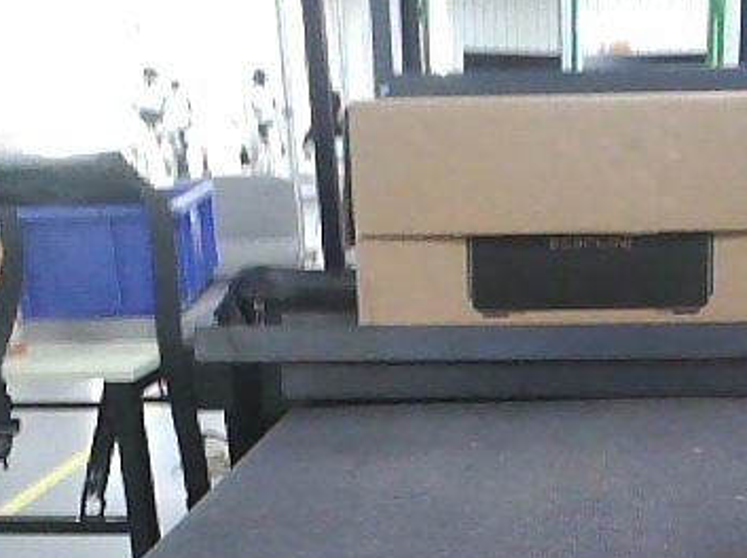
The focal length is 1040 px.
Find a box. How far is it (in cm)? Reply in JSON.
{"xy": [561, 208], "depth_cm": 99.8}
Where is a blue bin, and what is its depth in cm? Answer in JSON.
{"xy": [87, 254], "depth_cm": 146.7}
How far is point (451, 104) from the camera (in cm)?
97.9
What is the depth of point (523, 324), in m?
1.017
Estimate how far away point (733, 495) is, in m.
0.790
